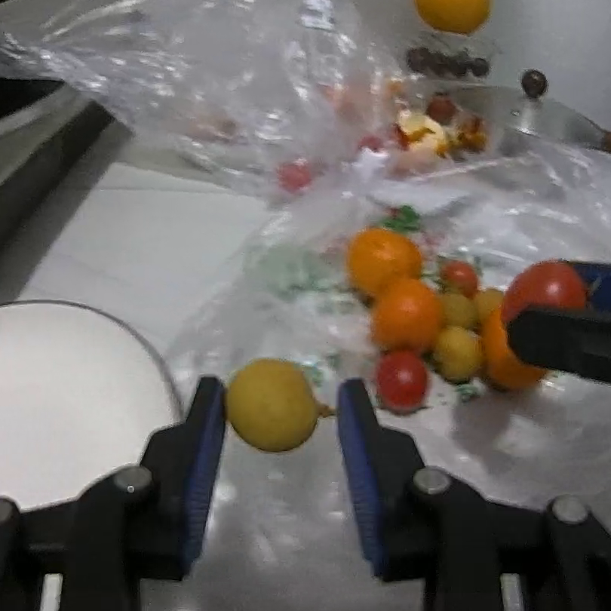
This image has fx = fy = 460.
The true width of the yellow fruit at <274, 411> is 23 mm.
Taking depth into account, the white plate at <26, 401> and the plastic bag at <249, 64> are 281 mm apart.
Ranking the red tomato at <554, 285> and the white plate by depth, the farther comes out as the white plate.
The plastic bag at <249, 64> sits 330 mm from the camera.
